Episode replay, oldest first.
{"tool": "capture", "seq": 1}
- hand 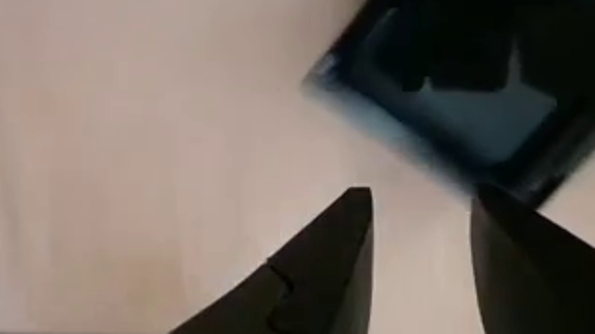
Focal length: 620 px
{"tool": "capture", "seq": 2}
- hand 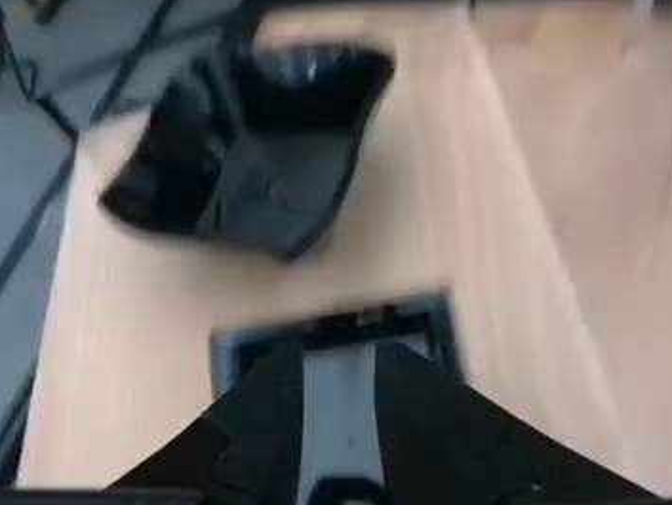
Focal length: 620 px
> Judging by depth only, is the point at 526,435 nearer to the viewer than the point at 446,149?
Yep.
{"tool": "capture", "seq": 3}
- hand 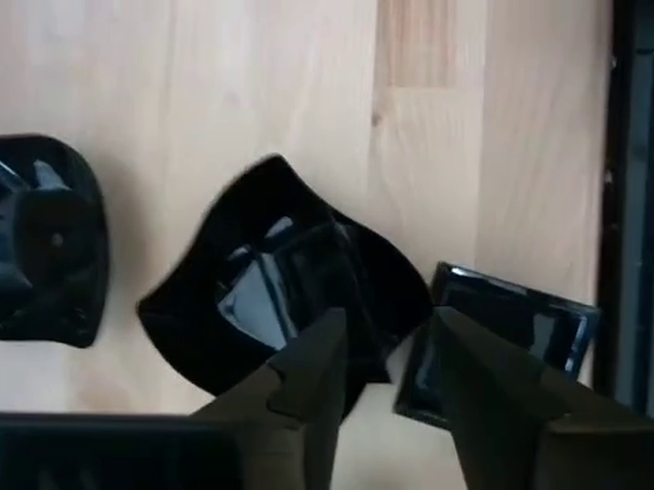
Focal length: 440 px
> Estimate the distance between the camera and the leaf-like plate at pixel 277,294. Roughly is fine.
177 millimetres.
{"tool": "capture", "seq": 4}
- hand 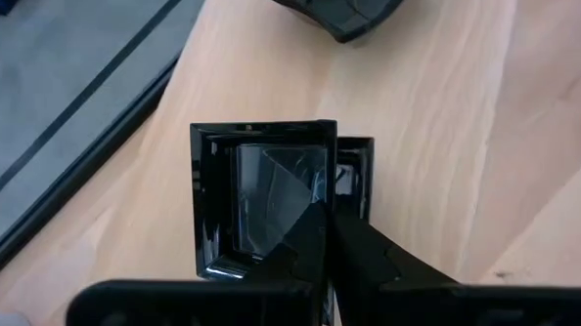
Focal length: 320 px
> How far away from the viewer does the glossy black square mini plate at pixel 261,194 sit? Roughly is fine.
Somewhere near 128 millimetres.
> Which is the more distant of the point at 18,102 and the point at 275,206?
Probably the point at 18,102.
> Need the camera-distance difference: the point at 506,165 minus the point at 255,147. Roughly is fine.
By about 158 millimetres.
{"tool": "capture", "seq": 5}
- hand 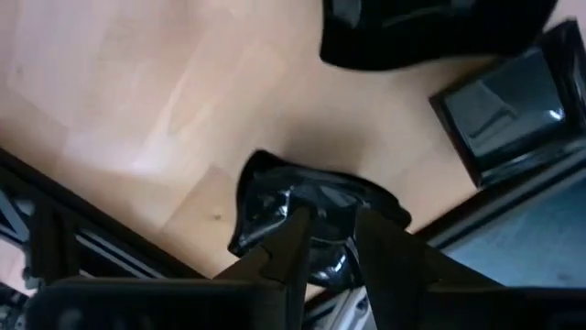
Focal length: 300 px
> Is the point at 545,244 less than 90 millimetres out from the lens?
Nope.
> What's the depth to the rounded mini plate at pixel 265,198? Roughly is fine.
The camera is 189 millimetres from the rounded mini plate at pixel 265,198.
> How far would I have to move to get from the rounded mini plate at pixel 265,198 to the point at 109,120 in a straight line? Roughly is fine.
Approximately 122 millimetres.
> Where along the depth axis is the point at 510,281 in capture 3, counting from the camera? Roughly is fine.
Close to 186 millimetres.
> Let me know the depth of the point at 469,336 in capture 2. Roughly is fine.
Maybe 191 millimetres.
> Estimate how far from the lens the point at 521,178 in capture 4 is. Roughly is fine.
279 millimetres.
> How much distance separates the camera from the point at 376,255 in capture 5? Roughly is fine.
Looks like 74 millimetres.
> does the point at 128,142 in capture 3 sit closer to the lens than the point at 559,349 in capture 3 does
Nope.
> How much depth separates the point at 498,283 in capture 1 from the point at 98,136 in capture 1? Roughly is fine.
95 millimetres.
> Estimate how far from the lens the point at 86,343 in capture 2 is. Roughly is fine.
The camera is 231 millimetres from the point at 86,343 in capture 2.
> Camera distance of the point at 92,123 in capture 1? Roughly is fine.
It's 163 millimetres away.
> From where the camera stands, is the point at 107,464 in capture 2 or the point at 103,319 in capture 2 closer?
The point at 107,464 in capture 2, by the look of it.
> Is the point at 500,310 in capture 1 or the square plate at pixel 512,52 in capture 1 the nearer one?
The point at 500,310 in capture 1 is the nearer one.
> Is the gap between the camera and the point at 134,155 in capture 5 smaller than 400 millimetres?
Yep.
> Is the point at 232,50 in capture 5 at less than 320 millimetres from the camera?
Yep.
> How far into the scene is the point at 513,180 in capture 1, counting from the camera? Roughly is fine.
It's 159 millimetres away.
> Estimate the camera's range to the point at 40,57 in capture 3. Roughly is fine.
Depth: 217 millimetres.
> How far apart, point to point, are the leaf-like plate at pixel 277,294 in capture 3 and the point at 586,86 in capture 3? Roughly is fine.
I'd say 156 millimetres.
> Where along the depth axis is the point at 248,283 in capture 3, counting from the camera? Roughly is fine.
It's 180 millimetres away.
